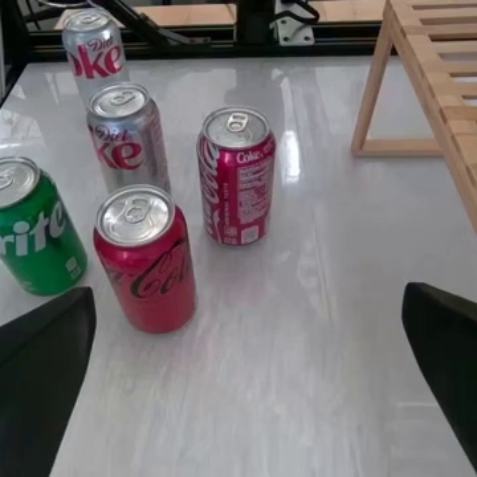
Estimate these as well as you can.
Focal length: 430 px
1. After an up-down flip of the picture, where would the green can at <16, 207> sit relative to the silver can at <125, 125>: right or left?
left
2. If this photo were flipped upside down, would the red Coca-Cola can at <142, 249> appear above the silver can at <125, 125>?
yes
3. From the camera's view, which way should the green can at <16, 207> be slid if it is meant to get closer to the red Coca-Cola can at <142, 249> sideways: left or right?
right
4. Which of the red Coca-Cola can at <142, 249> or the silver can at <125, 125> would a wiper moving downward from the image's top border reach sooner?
the silver can
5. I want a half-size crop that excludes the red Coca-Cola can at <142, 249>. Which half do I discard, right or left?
left
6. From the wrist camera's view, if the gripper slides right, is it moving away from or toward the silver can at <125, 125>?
away from
